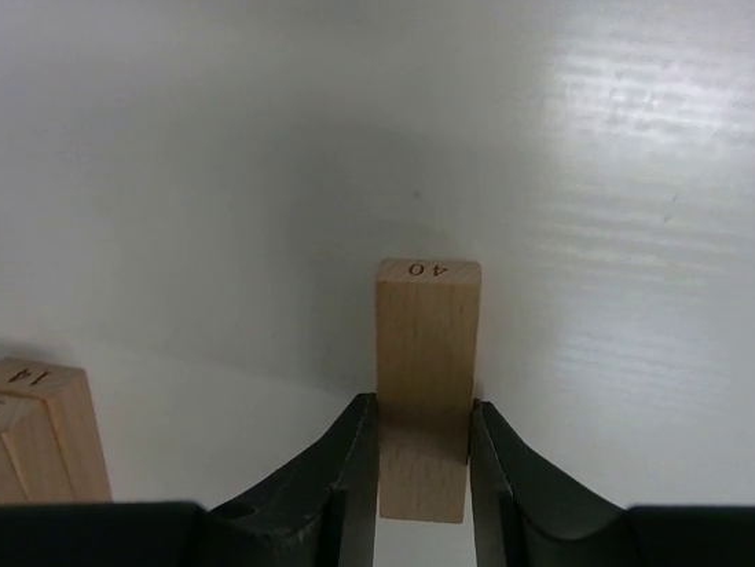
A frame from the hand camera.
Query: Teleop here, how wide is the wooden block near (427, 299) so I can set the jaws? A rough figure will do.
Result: 2 cm.
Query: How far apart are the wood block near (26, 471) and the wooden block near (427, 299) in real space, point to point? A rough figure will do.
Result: 12 cm.
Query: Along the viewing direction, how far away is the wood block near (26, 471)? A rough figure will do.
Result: 14 cm.
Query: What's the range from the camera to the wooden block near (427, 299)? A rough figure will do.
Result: 12 cm.
